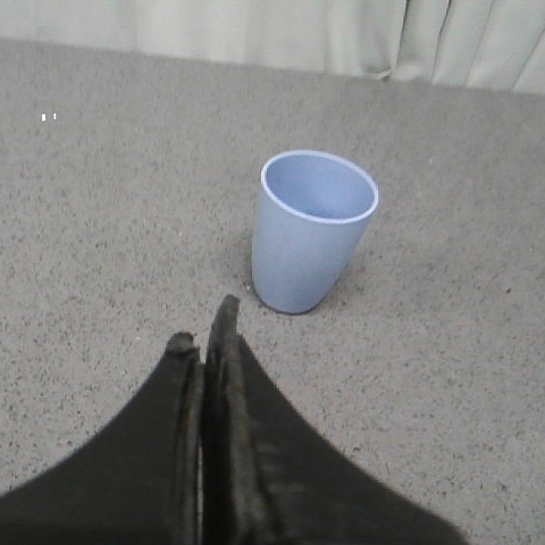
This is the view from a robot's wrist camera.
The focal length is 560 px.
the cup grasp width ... 7 cm
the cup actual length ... 12 cm
